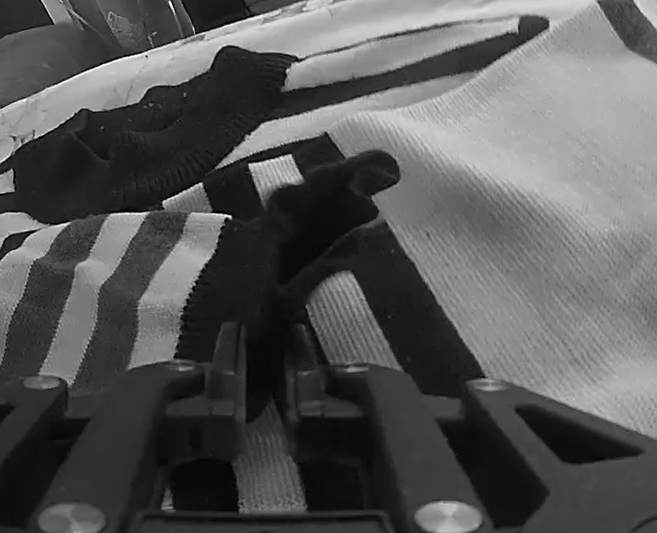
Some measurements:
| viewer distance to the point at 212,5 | 115.7 cm |
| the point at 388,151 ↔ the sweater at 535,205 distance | 6.0 cm |
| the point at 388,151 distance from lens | 22.4 cm |
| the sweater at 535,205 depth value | 18.8 cm |
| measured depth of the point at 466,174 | 20.4 cm |
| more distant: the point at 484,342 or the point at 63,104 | the point at 63,104 |
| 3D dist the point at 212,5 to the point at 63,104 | 90.8 cm |
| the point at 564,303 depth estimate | 17.2 cm |
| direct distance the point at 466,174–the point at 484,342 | 5.9 cm |
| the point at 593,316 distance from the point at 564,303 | 1.0 cm |
